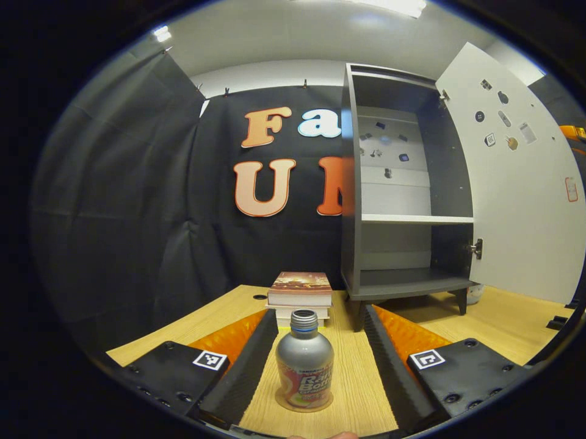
Tell me the distance from the viewpoint to the grey cabinet at (x=400, y=195).
Answer:
64.2cm
Tell me the distance from the viewpoint to the surface at (x=154, y=261).
Answer:
63.6cm
Tell me the distance from the viewpoint to the silver bottle at (x=304, y=363).
Answer:
13.7cm
